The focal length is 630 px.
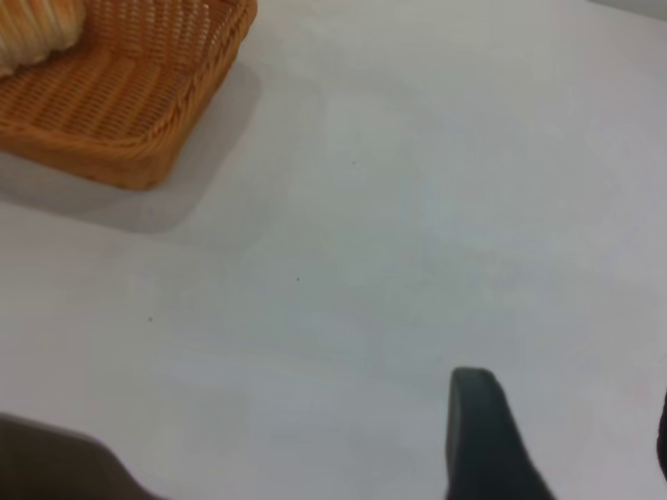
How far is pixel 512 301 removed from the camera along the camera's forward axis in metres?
0.486

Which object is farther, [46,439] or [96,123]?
[96,123]

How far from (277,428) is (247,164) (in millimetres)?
220

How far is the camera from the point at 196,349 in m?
0.441

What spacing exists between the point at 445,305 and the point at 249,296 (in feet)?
0.482

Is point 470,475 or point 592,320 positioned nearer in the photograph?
point 470,475

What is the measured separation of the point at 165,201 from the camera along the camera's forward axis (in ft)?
1.633

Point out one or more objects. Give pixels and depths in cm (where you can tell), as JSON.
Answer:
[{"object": "bread", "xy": [38, 31], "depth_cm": 50.6}, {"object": "basket", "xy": [126, 134]}]

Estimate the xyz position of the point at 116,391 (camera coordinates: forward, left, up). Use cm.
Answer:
(42.1, 14.0, -9.0)

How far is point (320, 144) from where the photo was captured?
54.3cm

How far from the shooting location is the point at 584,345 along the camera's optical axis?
1.554 ft

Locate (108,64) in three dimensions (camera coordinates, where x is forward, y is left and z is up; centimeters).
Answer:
(54.1, 18.5, 16.2)

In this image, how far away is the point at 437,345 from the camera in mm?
461

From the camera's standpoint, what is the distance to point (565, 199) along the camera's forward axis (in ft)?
1.771

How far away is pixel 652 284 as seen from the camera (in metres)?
0.506

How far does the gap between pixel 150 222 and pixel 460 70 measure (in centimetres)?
32.3

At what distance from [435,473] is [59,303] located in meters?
0.281

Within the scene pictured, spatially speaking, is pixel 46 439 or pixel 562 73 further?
pixel 562 73
